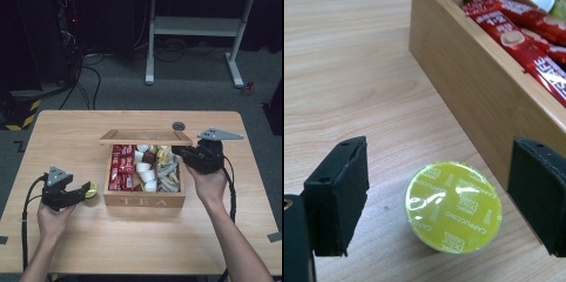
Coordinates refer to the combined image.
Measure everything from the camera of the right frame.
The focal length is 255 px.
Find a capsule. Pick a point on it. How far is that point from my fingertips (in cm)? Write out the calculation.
Where the fingertips would meet: at (437, 155), depth ≈ 11.2 cm
Capsule: at (453, 207), depth ≈ 13.6 cm
Forward = object depth - fingertip depth = 13.6 - 11.2 = 2.4 cm
Right of the fingertips ≈ 1.1 cm
Down from the fingertips ≈ 2.9 cm
Distance = √(forward² + right² + down²) = √(2.4² + 1.1² + 2.9²) = 3.9 cm
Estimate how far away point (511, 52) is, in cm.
16.2
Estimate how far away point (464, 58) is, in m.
0.187
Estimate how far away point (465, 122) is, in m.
0.212
